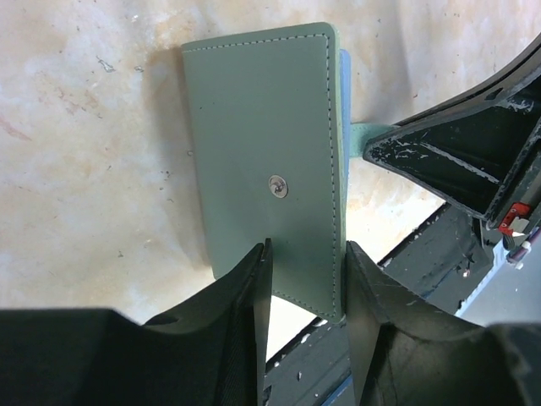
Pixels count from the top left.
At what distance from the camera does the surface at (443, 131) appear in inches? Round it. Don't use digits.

seven inches

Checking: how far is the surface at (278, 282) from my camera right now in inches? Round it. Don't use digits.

six inches

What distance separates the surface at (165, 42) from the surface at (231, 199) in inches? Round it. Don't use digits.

three inches

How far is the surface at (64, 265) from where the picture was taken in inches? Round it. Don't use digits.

six inches

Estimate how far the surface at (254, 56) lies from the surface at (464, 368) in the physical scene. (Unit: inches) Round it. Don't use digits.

five inches

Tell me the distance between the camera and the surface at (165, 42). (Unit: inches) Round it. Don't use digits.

six inches

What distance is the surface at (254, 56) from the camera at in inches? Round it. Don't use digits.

five inches

